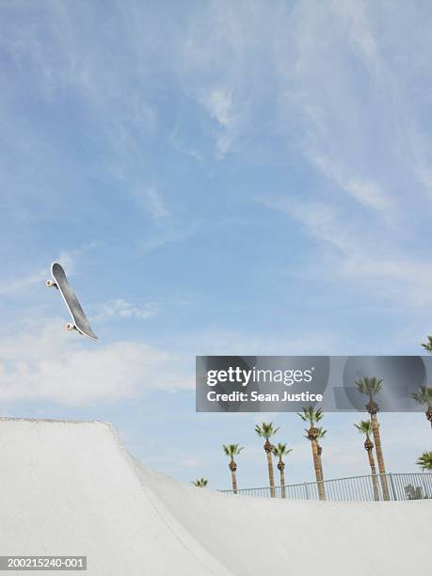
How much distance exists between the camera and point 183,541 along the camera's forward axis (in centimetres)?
966

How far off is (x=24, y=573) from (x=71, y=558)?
0.74 m

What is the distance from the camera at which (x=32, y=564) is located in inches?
320

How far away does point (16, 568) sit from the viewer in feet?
26.2

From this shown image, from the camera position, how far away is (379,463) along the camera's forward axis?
4625 centimetres

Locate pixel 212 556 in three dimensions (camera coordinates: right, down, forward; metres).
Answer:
(-0.07, 5.23, 9.87)

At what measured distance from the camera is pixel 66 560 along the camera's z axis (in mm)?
8305

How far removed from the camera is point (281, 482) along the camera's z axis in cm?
5697

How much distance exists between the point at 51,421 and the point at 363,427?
48.1 meters

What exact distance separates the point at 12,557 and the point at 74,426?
3.46 metres

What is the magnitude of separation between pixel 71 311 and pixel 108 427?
319 centimetres

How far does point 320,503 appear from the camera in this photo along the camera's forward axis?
649 inches

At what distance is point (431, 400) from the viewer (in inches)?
1761

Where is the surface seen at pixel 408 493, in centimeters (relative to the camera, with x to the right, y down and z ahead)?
(699, 749, 1847)

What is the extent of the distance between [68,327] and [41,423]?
253 centimetres

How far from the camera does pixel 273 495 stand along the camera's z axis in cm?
1828

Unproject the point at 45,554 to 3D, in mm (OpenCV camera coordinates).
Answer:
(-2788, 4367, 8305)
